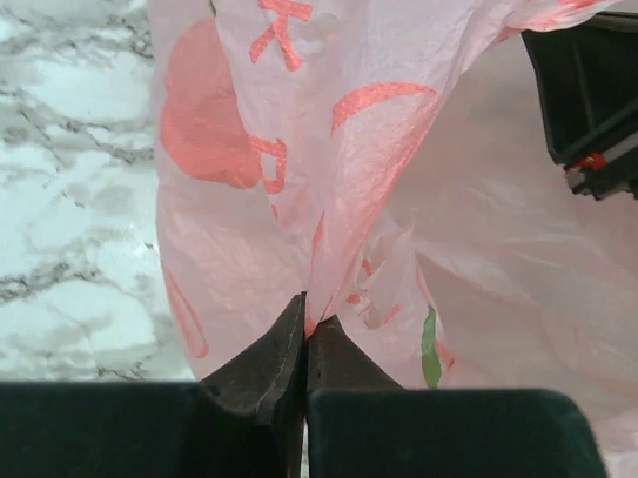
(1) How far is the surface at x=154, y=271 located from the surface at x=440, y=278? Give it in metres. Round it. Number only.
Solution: 0.20
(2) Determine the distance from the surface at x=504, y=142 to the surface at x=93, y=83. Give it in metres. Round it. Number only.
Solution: 0.29
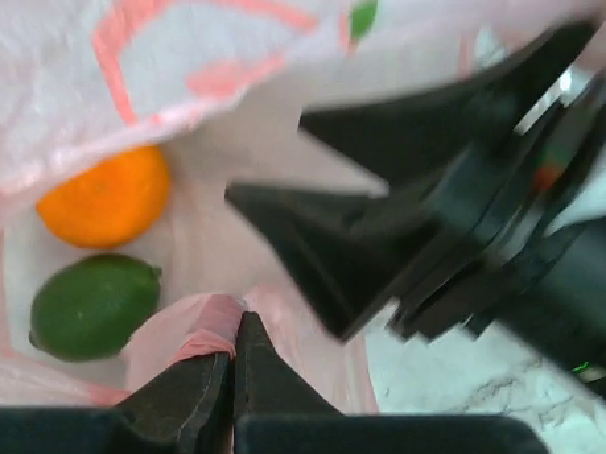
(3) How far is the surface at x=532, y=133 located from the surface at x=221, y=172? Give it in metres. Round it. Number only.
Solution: 0.24
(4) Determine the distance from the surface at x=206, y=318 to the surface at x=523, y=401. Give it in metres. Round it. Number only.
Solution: 0.31
